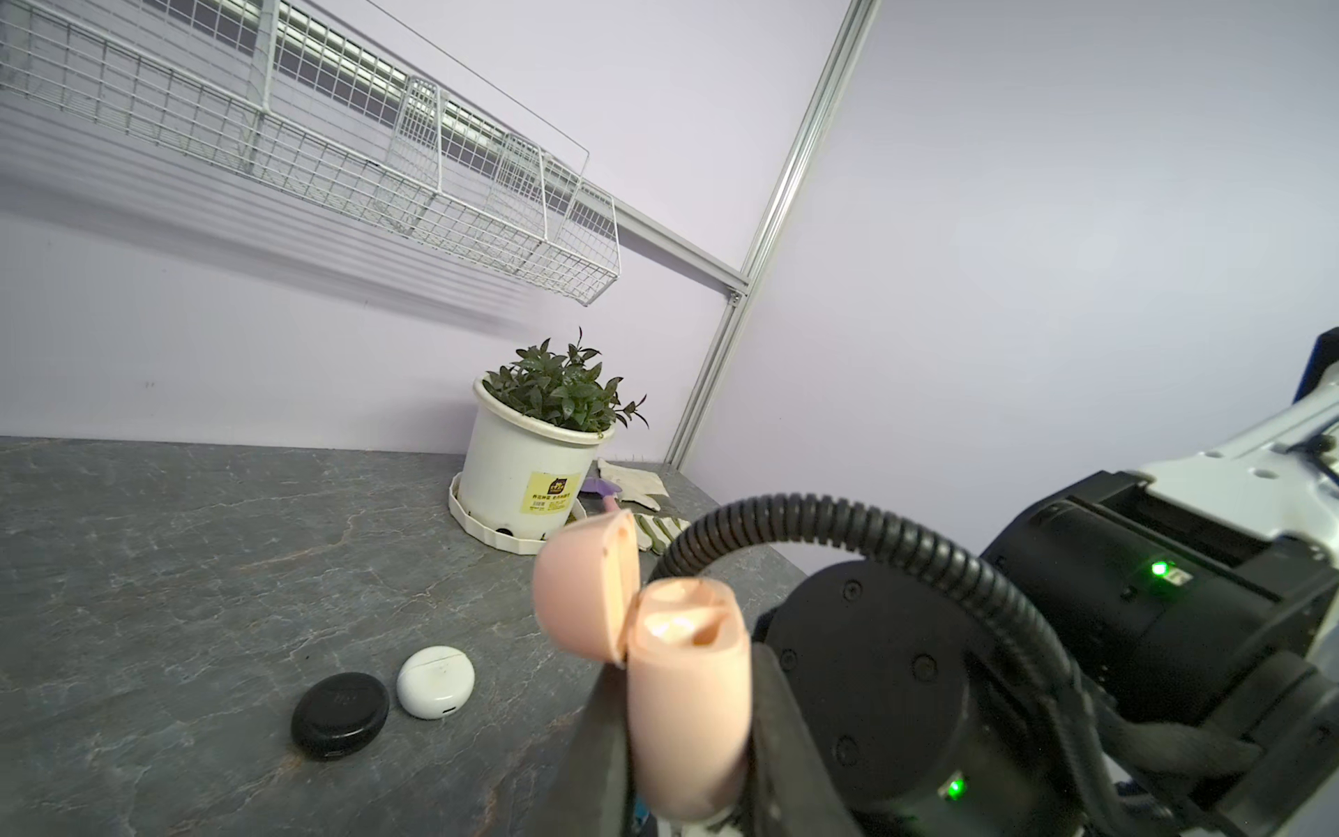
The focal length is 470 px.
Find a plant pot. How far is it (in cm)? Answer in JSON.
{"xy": [527, 460], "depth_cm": 50.0}
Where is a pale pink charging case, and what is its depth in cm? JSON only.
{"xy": [667, 629], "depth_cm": 7.5}
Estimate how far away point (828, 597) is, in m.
0.118
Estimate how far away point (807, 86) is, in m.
0.903
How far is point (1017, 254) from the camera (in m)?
0.704
